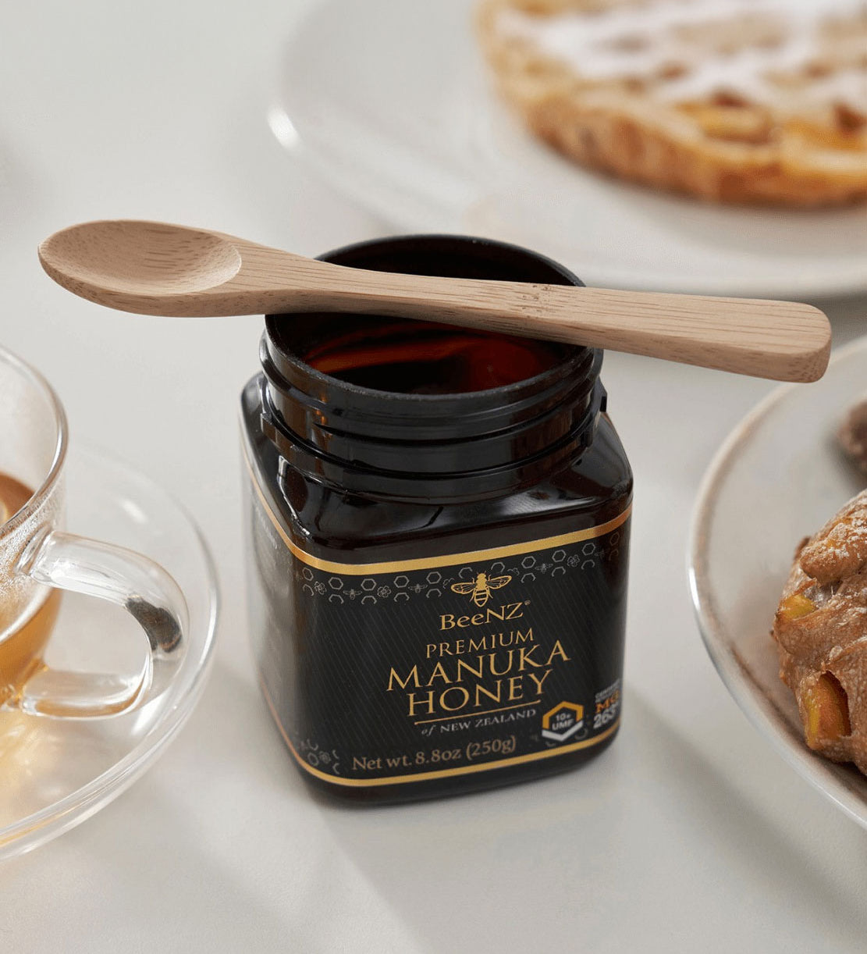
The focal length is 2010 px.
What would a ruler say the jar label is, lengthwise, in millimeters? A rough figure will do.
Around 67mm
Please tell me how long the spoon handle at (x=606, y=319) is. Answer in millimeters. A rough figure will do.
Around 89mm
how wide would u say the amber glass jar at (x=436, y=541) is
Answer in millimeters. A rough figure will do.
Around 69mm
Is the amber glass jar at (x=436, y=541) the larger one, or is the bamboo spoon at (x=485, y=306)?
The bamboo spoon
